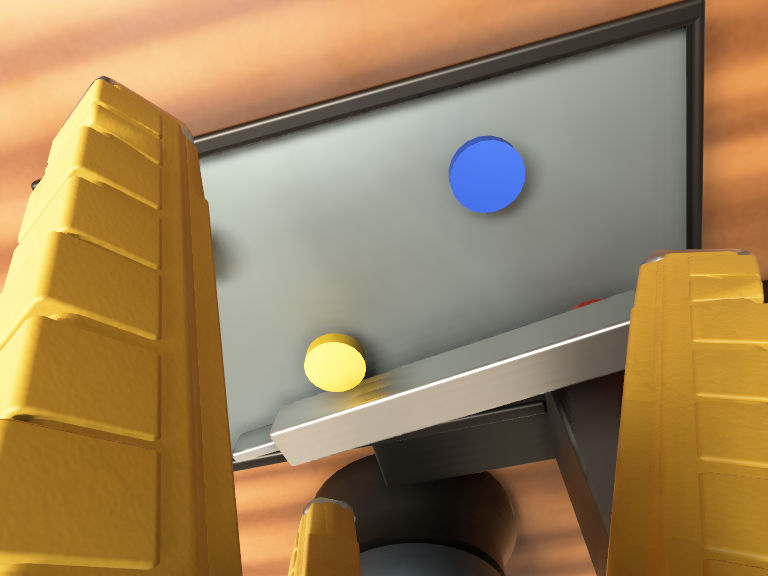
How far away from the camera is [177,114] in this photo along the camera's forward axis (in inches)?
7.66

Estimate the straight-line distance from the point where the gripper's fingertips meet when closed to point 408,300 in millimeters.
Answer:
77

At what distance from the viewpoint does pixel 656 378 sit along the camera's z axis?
0.089 metres

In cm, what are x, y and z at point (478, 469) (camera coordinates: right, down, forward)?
(4.3, 8.3, 24.9)

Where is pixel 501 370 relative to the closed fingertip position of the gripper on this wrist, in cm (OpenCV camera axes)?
(4.1, 1.8, 5.8)

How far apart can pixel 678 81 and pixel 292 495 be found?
0.252m

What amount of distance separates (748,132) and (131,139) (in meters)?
0.204

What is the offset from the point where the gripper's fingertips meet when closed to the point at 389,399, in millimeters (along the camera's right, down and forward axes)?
(1, 31, 69)

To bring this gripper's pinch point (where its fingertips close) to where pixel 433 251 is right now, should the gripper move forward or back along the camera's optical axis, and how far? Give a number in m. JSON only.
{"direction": "forward", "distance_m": 0.066}

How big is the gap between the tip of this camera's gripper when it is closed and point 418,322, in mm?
82

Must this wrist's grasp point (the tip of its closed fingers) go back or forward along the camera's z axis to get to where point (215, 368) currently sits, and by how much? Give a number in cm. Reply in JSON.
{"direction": "back", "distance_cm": 6.5}

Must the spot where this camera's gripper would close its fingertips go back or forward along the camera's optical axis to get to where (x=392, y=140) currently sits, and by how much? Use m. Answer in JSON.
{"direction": "forward", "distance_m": 0.047}

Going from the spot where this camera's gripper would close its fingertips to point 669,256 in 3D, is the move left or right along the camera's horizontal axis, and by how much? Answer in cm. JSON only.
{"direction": "right", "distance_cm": 6.0}

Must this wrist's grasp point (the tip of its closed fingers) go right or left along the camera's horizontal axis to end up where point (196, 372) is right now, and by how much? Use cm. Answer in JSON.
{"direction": "left", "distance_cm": 2.4}

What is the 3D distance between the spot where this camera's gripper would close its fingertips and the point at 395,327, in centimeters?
8.3

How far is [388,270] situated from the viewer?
0.674 feet

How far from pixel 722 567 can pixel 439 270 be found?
5.93 inches

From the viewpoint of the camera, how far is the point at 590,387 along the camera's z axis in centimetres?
20.0

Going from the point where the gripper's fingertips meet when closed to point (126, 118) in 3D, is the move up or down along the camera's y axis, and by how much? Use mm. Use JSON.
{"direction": "up", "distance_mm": 40}

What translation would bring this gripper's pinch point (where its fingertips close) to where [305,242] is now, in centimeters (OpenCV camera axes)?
(-2.9, -2.8, 6.5)
